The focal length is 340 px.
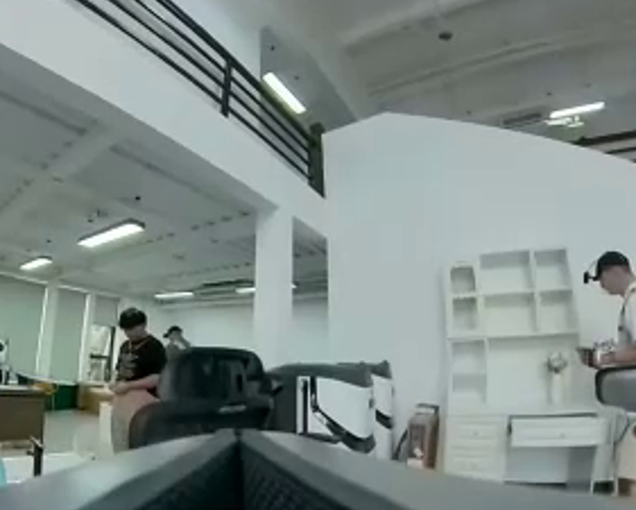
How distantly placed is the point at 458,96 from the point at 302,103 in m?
3.107

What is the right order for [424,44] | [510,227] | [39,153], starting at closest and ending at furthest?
1. [39,153]
2. [510,227]
3. [424,44]

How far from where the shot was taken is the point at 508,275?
263.4 centimetres

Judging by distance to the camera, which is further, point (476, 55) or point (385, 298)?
point (476, 55)

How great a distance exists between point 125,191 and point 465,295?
3083mm

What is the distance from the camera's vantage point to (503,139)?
3010 mm

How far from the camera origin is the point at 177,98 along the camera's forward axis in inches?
73.09

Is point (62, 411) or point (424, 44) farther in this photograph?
point (424, 44)

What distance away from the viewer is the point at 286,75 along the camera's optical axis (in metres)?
5.846

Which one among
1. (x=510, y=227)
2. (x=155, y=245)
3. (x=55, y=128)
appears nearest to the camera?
(x=55, y=128)

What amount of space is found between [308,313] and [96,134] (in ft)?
13.353

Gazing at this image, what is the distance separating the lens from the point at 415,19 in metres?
4.948

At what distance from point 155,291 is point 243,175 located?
3.707 m

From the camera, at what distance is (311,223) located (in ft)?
10.972

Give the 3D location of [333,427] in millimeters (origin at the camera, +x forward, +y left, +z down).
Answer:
(1802, -118, 948)

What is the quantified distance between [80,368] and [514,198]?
244.81 inches

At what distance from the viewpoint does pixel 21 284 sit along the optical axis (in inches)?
167.92

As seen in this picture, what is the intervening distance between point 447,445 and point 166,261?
13.894 feet

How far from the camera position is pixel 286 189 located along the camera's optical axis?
9.681 ft

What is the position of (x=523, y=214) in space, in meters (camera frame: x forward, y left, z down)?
(2.785, -1.725, -0.335)

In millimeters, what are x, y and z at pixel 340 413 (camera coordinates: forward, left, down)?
(1831, -152, 876)

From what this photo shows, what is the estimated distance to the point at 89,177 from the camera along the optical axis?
2531 millimetres

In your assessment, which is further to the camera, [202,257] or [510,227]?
[202,257]
